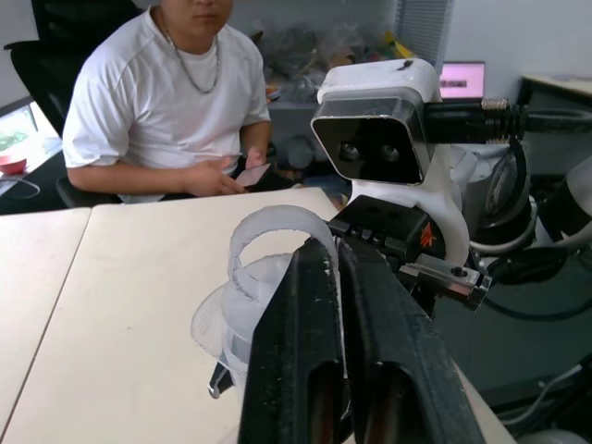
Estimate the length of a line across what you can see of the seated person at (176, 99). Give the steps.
Physical span: about 49.0 cm
Edge pixels: (69, 109), (264, 91)
Apparent span = sqrt((264 - 69)^2 + (109 - 91)^2) = 196 px
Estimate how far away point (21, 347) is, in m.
0.33
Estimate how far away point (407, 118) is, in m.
0.12
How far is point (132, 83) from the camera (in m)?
0.75
